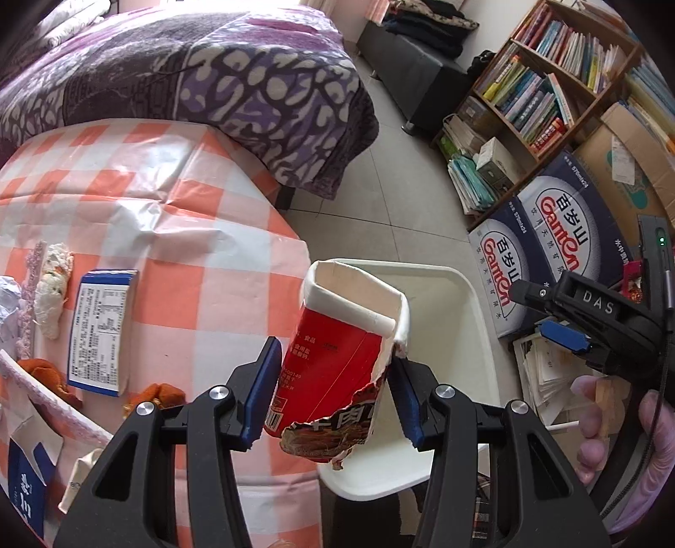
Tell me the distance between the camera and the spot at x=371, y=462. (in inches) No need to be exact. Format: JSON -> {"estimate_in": 10}
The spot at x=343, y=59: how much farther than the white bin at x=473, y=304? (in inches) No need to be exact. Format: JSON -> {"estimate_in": 2}
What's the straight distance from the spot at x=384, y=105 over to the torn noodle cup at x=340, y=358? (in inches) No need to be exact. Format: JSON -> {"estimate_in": 55}
